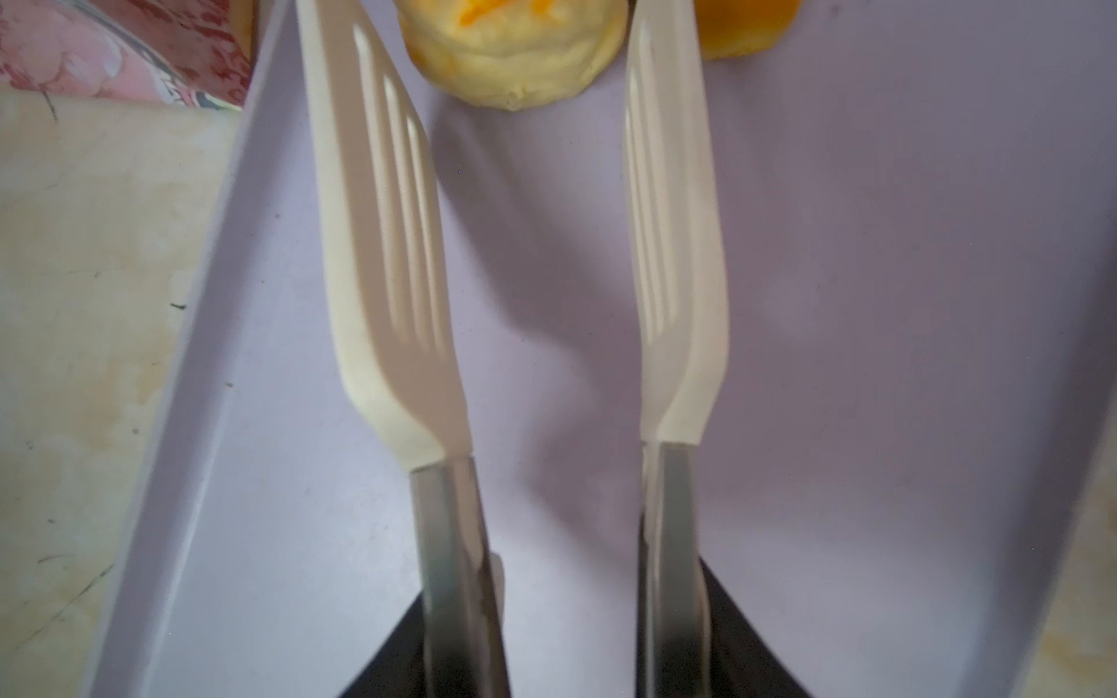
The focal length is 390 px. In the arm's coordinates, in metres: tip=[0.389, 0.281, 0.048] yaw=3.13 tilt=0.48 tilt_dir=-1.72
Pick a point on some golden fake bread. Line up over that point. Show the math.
Golden fake bread: at (513, 48)
Where the gripper would land: (555, 511)
Error right in the image ≈ -0.010 m
Error up in the image ≈ 0.113 m
Image right, in the arm's axes = (cos(yaw), sin(yaw)) = (cos(3.13), sin(3.13)) = (-1.000, 0.012)
Image up, in the arm's axes = (-sin(yaw), cos(yaw)) = (-0.012, -1.000)
Move = error right × image right + error up × image up = -0.010 × (-1.000, 0.012) + 0.113 × (-0.012, -1.000) = (0.009, -0.113) m
New position = tip + move = (0.389, 0.281) + (0.009, -0.113) = (0.398, 0.168) m
Distance to move = √(0.009² + (-0.113)²) = 0.113 m
Lined up already (within 0.02 m)? 0.113 ≥ 0.02, so no
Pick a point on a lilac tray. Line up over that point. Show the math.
Lilac tray: at (847, 303)
Where the gripper would land: (555, 511)
Error right in the image ≈ 0.094 m
Error up in the image ≈ 0.062 m
Image right, in the arm's axes = (cos(yaw), sin(yaw)) = (cos(3.13), sin(3.13)) = (-1.000, 0.012)
Image up, in the arm's axes = (-sin(yaw), cos(yaw)) = (-0.012, -1.000)
Move = error right × image right + error up × image up = 0.094 × (-1.000, 0.012) + 0.062 × (-0.012, -1.000) = (-0.095, -0.061) m
New position = tip + move = (0.389, 0.281) + (-0.095, -0.061) = (0.294, 0.220) m
Distance to move = √((-0.095)² + (-0.061)²) = 0.113 m
Lined up already (within 0.02 m)? 0.113 ≥ 0.02, so no
